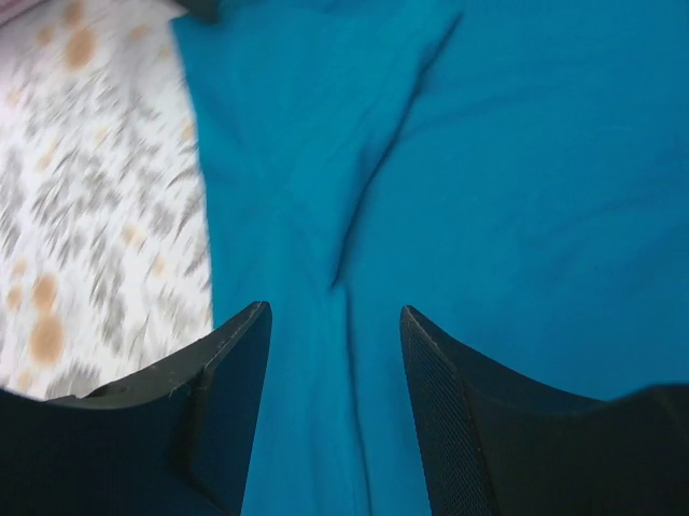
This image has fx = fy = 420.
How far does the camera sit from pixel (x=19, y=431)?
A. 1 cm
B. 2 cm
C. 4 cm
C
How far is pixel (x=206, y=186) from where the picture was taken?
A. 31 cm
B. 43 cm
A
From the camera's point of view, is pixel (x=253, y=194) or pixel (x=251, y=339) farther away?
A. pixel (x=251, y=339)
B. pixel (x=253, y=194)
B
